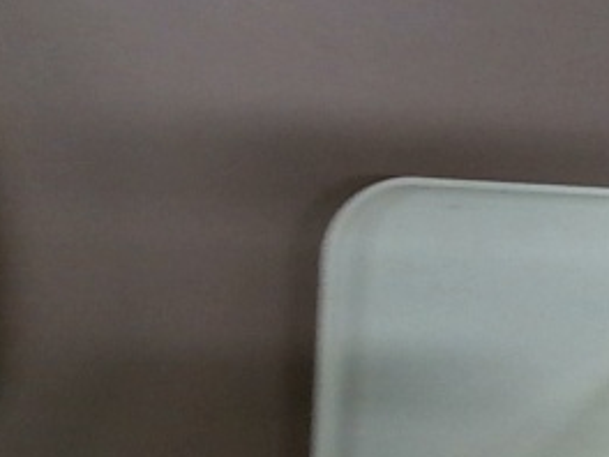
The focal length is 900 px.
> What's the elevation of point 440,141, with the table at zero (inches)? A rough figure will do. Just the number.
0
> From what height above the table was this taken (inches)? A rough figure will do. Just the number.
14
